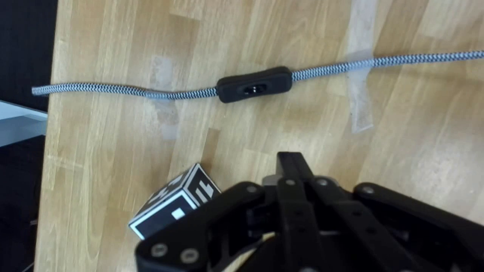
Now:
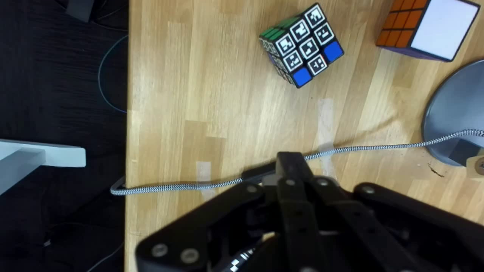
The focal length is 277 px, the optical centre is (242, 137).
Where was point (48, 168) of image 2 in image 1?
hidden
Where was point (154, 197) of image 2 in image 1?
[86, 105]
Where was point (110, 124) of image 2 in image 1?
hidden
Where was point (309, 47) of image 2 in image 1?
out of view
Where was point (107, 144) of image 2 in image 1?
hidden
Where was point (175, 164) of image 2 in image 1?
[121, 54]
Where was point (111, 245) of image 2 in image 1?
hidden
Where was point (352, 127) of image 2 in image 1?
[409, 29]
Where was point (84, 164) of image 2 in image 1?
hidden
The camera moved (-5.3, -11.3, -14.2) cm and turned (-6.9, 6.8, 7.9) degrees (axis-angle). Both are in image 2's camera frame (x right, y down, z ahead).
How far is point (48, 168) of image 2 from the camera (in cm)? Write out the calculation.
In image 1: hidden, so can't triangulate
Depth ≈ 104.8 cm
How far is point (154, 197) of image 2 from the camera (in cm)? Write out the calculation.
In image 1: (86, 105)
Lens distortion: small
Without the rotation = (86, 105) rotated by (6.9, -6.8, -7.9) degrees = (30, 93)
Disparity in x = 30 - 154 = -124 px
Pixels from centre = 30 - 242 = -212 px
Depth = (focal length × move right - pixels from centre × move ahead) / disparity = (277 × (-5.3) - (-212) × (-14.2)) / (-124) = (-1468.1 - 3010.4) / (-124) = -4478.5 / (-124) = 36.1 cm
